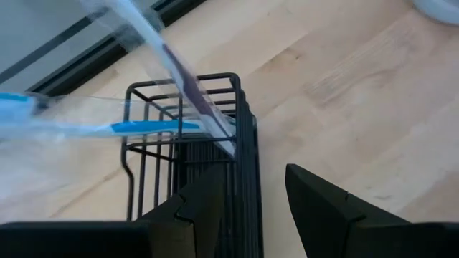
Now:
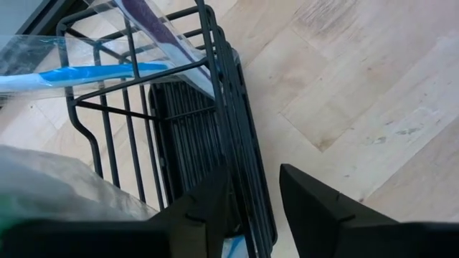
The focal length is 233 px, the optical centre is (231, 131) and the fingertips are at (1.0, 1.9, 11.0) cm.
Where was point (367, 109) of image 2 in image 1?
[352, 172]
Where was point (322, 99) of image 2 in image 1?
[316, 157]
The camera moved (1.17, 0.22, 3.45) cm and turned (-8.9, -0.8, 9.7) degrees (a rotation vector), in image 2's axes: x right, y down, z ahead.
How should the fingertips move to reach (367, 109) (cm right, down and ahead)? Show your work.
Match in image 1: (352, 172)
Lens distortion: small
Without the rotation = (352, 172) rotated by (8.9, 0.8, -9.7) degrees = (357, 115)
Disparity in x = 357 - 367 = -10 px
Pixels from centre = 357 - 231 = 126 px
Depth = (focal length * move right - pixels from centre * move ahead) / disparity = (233 * 1.17 - 126 * 3.45) / (-10) = (272.61 - 434.7) / (-10) = -162.09 / (-10) = 16.2 cm
Right of the camera = (x - centre x) * depth / focal length = (367 - 231) * 16.2 / 233 = 9.5 cm
Down from the camera = (y - centre y) * depth / focal length = (109 - 131) * 16.2 / 233 = -1.5 cm
From the fingertips = (right, down, depth) - fingertips = (9.5, -1.5, 16.2) - (1.0, 1.9, 11.0) = (8.5, -3.4, 5.2) cm
Between the fingers? no
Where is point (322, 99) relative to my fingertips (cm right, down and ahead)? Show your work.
Match in image 1: (316, 157)
Lens distortion: small
Without the rotation = (316, 157) rotated by (8.9, 0.8, -9.7) degrees = (320, 106)
Disparity in y = 106 - 99 = 7 px, too small to triangulate
Estimated depth ≈ 17.6 cm
Right of the camera = (x - centre x) * depth / focal length = (322 - 231) * 17.6 / 233 = 6.9 cm
Down from the camera = (y - centre y) * depth / focal length = (99 - 131) * 17.6 / 233 = -2.4 cm
From the fingertips = (right, down, depth) - fingertips = (6.9, -2.4, 17.6) - (1.0, 1.9, 11.0) = (5.9, -4.3, 6.6) cm
Between the fingers? no
